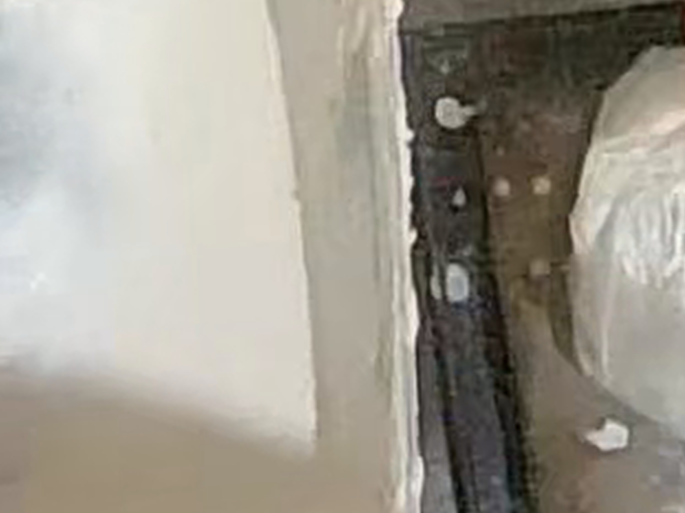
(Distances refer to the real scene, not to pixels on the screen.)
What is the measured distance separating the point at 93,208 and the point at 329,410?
0.071 metres

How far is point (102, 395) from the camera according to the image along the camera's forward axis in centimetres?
34.7

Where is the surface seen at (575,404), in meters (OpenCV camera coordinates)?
(0.101, 0.064, 0.663)

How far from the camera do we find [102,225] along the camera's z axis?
347 mm

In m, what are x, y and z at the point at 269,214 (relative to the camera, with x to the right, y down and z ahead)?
(-0.017, -0.010, 0.354)

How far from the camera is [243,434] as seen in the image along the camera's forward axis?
35.4 cm

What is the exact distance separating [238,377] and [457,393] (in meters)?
0.350

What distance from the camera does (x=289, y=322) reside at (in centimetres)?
35.3

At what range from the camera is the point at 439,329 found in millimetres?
689

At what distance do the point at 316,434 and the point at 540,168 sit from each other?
33.1 cm

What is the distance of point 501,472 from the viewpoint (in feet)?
2.246

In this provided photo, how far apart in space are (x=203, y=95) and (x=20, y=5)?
4.5 cm

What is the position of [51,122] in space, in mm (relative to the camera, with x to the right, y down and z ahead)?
(-65, -30, 343)

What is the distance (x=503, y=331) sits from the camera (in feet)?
2.221

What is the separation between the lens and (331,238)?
0.353 meters

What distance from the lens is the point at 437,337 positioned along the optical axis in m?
0.690
